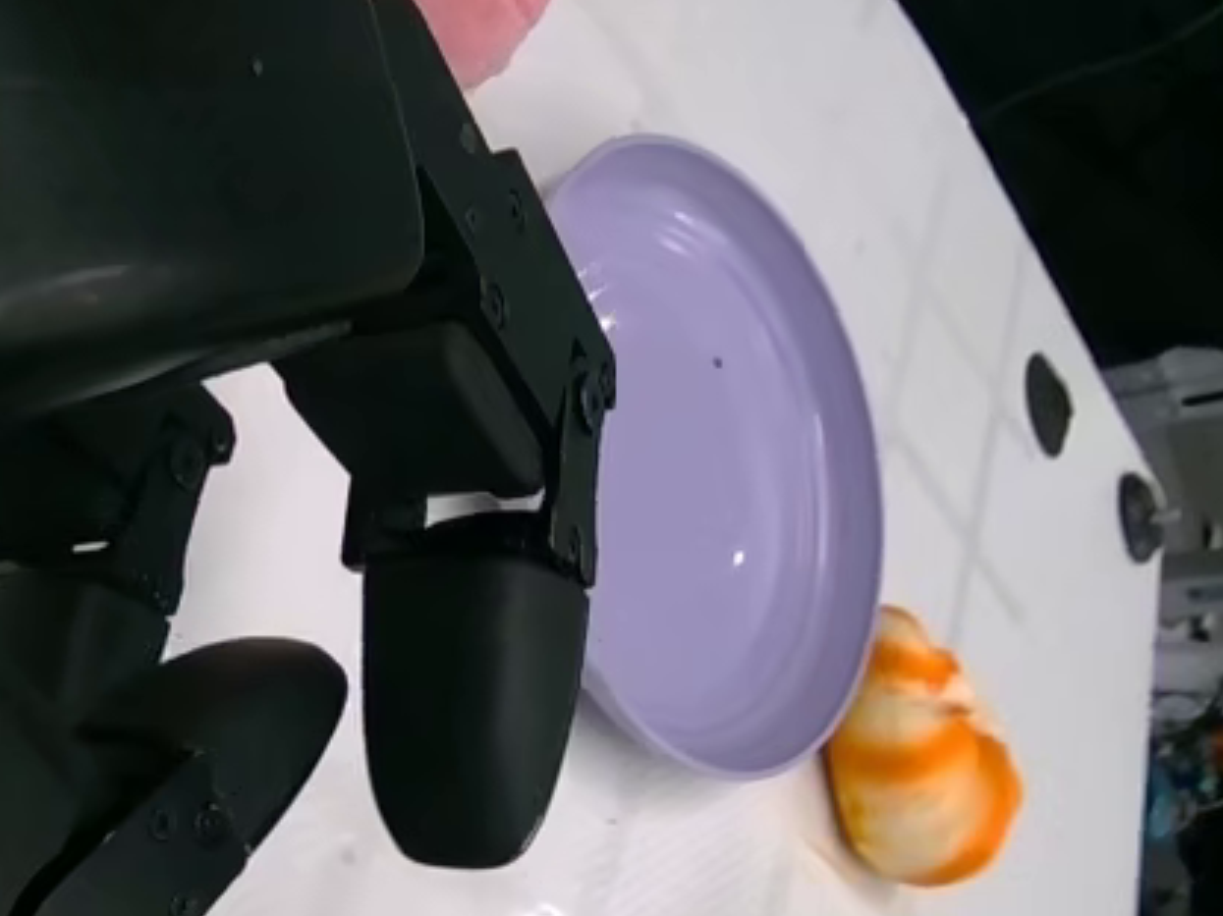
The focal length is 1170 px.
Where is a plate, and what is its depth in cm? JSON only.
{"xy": [738, 484], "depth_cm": 40.6}
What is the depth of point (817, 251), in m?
0.472
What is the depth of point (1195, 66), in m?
0.775
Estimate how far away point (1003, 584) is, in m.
0.570
